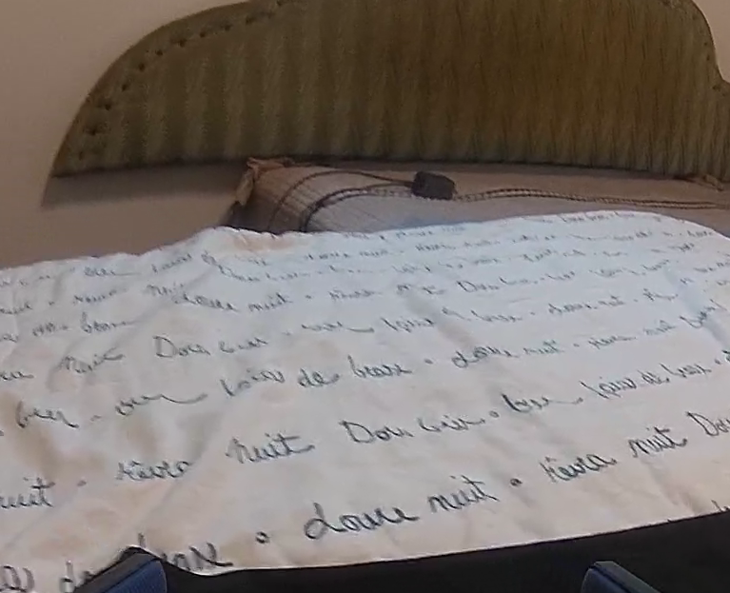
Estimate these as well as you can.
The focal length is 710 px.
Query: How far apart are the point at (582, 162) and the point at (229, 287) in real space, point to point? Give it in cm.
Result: About 140.6cm
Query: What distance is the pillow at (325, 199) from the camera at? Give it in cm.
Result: About 113.2cm
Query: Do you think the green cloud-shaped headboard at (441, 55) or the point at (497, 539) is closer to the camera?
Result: The point at (497, 539)
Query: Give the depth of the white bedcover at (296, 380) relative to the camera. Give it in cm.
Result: About 40.8cm
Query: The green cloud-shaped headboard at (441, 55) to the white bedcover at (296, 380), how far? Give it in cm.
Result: About 122.7cm
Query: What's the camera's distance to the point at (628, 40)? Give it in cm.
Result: About 169.0cm
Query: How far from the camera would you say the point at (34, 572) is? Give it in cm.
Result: About 23.2cm
